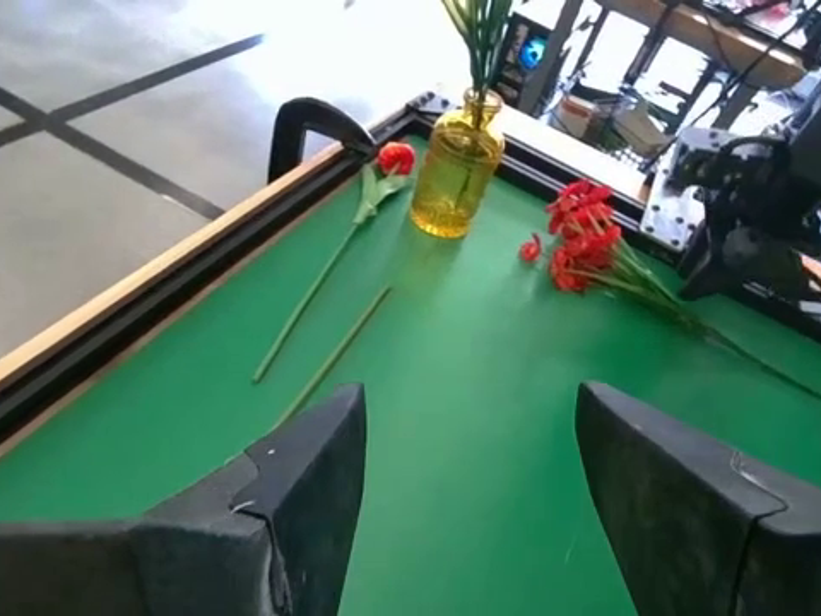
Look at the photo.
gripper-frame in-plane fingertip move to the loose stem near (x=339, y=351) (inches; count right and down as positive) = (-3, 4)
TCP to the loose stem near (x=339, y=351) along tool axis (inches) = 10
